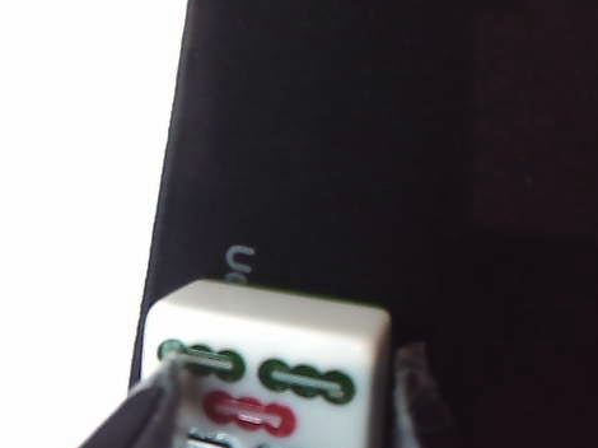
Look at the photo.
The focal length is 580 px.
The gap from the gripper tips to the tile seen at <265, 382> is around 0.6 cm.
